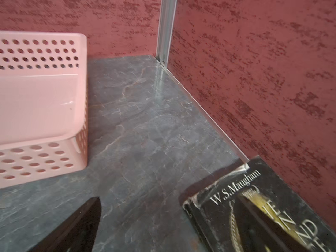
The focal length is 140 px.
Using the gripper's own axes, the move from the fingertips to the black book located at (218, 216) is six centimetres right, eight centimetres down and five centimetres forward.
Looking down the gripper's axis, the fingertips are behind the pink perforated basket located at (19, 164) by five centimetres.
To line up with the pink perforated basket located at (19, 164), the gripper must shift left.
